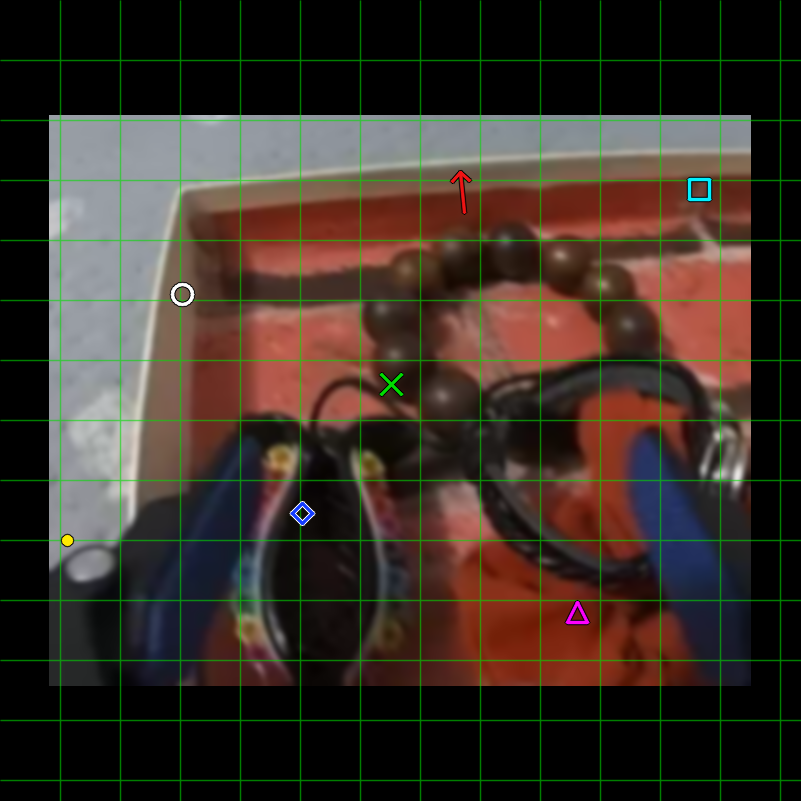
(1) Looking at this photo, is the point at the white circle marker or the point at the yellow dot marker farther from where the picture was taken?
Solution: the point at the white circle marker
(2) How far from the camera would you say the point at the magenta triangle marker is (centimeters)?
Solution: 12.5cm
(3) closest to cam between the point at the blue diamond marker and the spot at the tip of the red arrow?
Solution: the point at the blue diamond marker
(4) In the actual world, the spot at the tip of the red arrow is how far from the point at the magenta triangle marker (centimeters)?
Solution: 15.6cm
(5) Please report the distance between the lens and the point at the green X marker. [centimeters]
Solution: 17.7cm
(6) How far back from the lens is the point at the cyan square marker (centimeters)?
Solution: 23.8cm
